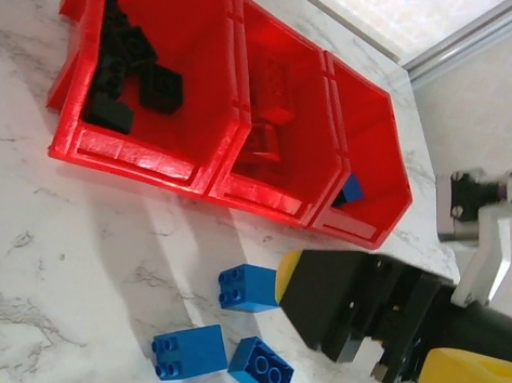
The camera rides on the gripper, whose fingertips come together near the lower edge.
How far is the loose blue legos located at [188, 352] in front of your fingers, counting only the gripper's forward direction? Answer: ~14.0 centimeters
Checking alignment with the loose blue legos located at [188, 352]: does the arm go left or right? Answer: left
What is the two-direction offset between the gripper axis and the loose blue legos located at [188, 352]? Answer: left by 1.3 centimeters / down by 13.4 centimeters
